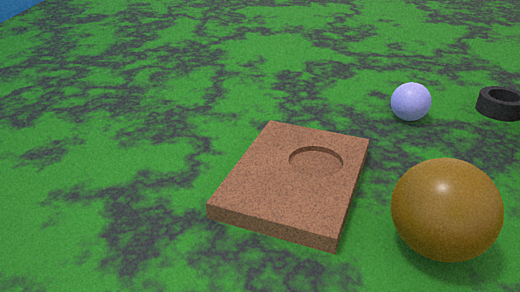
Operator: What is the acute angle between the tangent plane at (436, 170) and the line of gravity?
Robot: 67°
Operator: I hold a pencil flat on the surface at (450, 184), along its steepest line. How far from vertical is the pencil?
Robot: 65°
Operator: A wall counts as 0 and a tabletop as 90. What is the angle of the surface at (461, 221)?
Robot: 27°
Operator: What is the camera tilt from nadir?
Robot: 57°
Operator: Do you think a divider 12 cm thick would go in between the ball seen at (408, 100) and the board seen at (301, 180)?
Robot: no
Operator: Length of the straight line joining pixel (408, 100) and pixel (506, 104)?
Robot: 11 cm
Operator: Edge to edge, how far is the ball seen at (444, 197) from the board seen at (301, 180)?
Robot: 3 cm
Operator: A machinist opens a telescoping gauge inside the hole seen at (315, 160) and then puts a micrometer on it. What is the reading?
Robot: 5 cm
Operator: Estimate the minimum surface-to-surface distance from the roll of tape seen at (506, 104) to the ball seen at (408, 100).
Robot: 6 cm
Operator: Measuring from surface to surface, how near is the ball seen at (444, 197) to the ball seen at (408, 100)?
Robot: 13 cm
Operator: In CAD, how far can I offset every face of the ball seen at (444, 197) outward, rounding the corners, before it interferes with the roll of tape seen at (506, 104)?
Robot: 19 cm
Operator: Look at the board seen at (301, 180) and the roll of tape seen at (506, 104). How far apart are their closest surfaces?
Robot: 16 cm
